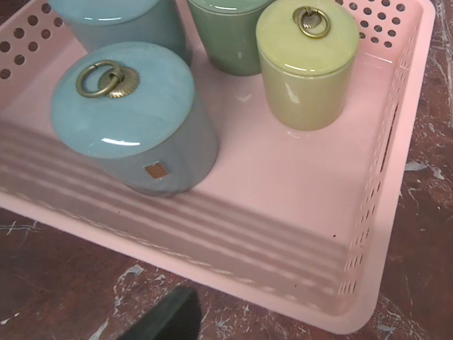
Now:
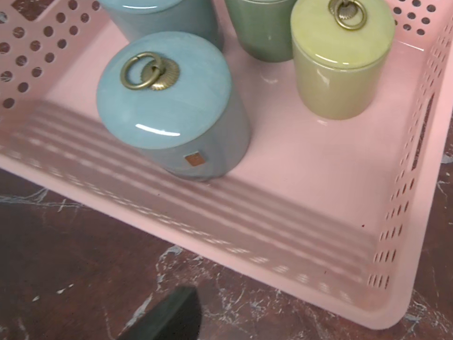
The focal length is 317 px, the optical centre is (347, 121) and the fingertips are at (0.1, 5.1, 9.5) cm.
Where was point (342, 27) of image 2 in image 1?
[306, 35]
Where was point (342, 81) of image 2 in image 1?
[310, 92]
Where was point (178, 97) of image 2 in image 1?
[137, 105]
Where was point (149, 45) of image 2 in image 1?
[109, 54]
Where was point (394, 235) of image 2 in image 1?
[362, 239]
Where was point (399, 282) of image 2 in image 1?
[365, 284]
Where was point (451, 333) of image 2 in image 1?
out of view
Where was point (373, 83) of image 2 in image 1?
[341, 93]
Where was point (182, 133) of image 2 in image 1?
[141, 142]
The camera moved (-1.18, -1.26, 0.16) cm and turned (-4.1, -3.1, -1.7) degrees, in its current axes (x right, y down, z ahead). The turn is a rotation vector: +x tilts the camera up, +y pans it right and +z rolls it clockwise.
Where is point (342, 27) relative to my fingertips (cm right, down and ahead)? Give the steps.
Same point in image 1: (306, 35)
Lens distortion: small
With the camera's turn undone = (306, 35) rotated by (4.1, 3.1, 1.7) degrees = (326, 10)
Shift in y = 10 - 27 = -17 px
Pixels from centre = 10 - 121 = -111 px
Depth = (focal length · move down - pixels from centre · move ahead) / shift = (317 · (-1.26) - (-111) · 0.16) / (-17) = (-399.42 - (-17.76)) / (-17) = -381.66 / (-17) = 22.5 cm
Right of the camera ≈ -0.3 cm
Down from the camera ≈ -6.2 cm
Offset = (right, down, depth) - fingertips = (-0.3, -6.2, 22.5) - (0.1, 5.1, 9.5) = (-0.4, -11.3, 13.0) cm
Between the fingers? no
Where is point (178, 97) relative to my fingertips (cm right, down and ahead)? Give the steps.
Same point in image 1: (137, 105)
Lens distortion: small
With the camera's turn undone = (137, 105) rotated by (4.1, 3.1, 1.7) degrees = (160, 77)
Shift in y = 77 - 97 = -20 px
Pixels from centre = 77 - 121 = -44 px
Depth = (focal length · move down - pixels from centre · move ahead) / shift = (317 · (-1.26) - (-44) · 0.16) / (-20) = (-399.42 - (-7.04)) / (-20) = -392.38 / (-20) = 19.6 cm
Right of the camera = (x - centre x) · depth / focal length = (178 - 347) · 19.6 / 317 = -10.4 cm
Down from the camera = (y - centre y) · depth / focal length = (97 - 121) · 19.6 / 317 = -1.5 cm
Offset = (right, down, depth) - fingertips = (-10.4, -1.5, 19.6) - (0.1, 5.1, 9.5) = (-10.5, -6.6, 10.1) cm
Between the fingers? no
